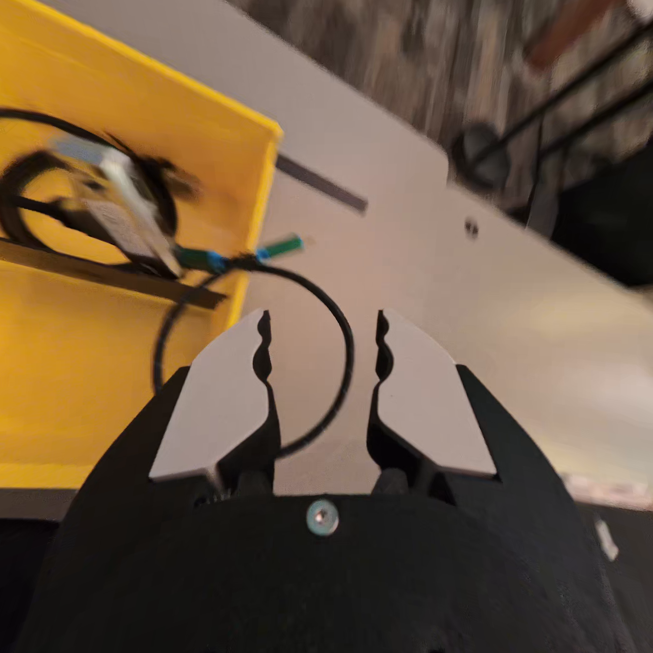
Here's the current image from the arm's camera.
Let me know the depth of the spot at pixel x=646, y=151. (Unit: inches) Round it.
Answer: ~26 inches
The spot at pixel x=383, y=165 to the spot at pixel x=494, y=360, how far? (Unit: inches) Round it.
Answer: ~14 inches
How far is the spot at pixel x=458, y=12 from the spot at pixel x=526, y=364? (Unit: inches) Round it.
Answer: ~96 inches
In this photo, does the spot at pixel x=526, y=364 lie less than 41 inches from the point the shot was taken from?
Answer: yes
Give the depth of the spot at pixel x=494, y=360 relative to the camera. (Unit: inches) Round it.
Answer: ~18 inches
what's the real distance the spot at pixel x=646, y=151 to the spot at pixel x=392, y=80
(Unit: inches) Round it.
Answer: ~49 inches
